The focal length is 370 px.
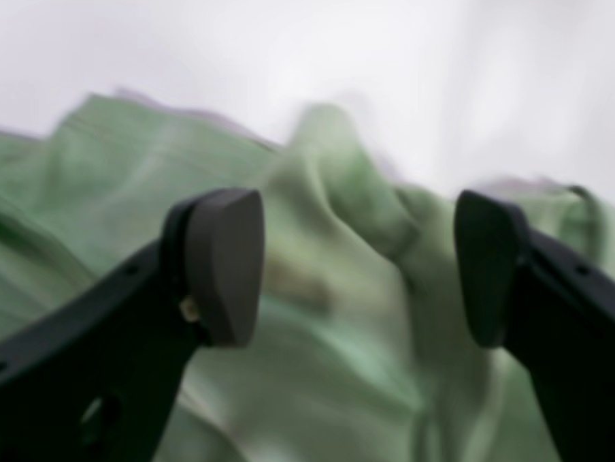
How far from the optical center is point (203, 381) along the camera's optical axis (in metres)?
0.159

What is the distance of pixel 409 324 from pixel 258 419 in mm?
73

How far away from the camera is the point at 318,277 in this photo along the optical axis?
138 millimetres

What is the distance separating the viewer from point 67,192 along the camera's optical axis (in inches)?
6.56

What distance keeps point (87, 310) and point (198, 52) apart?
16.0cm

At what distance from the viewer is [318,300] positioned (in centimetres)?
13.7

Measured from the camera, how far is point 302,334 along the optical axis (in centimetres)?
13.5

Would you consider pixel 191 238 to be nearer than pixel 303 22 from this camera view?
Yes

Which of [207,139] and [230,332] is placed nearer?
[230,332]

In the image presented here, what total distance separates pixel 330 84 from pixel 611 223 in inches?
5.28

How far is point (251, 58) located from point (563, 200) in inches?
6.11

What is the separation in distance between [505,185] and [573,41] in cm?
6.7

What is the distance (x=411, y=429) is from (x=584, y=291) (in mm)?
92

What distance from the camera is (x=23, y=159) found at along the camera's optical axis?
0.563ft

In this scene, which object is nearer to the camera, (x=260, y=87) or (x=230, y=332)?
(x=230, y=332)

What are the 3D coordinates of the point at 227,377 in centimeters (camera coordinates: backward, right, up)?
(-15.6, -3.2, -5.9)

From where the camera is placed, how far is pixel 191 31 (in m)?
0.193

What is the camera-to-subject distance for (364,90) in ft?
0.556

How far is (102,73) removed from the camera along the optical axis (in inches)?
8.09

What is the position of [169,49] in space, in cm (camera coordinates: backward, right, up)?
(-19.6, -6.7, 9.0)

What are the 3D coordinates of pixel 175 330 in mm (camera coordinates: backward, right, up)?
(-83, -27, -21)
